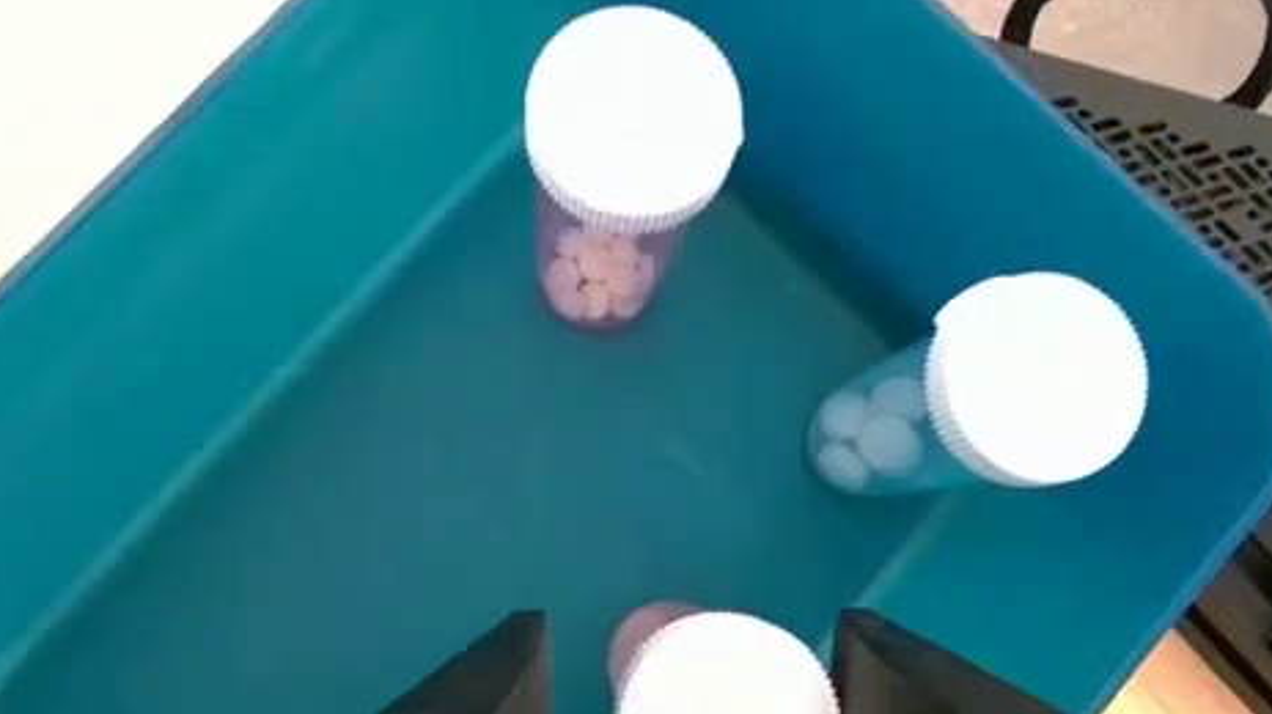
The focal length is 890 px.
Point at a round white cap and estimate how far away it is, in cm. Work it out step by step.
Location: (633, 89)
Opposite edges: (526, 119), (740, 119)
Size in pixels = 740 − 526 = 214 px
Actual size ≈ 2.6 cm
Depth = focal length × actual size / size in pixels = 890 × 2.6 / 214 = 10.8 cm
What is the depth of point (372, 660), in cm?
16.0
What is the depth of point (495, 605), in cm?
16.3
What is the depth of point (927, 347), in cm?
12.0
